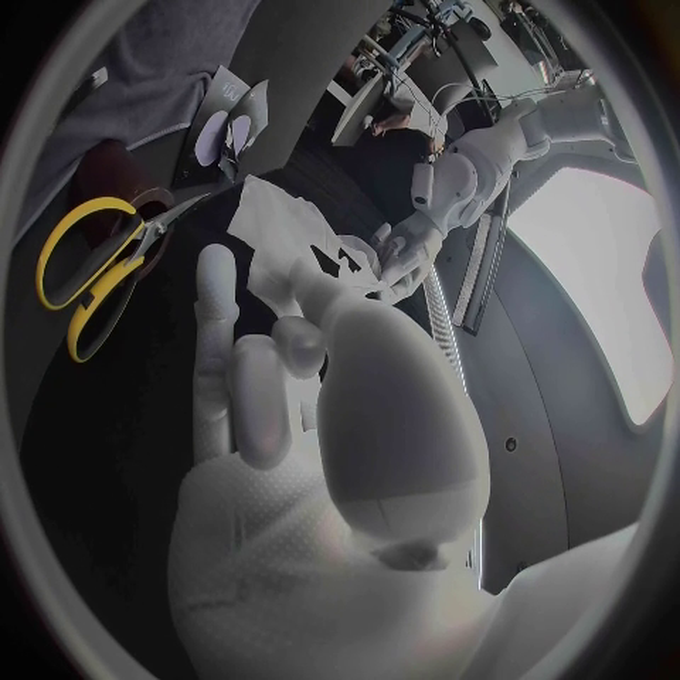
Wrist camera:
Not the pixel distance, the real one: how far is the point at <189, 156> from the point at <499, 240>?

Around 764 mm

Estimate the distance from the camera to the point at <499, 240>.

Around 429 mm

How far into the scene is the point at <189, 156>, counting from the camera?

Around 185 mm

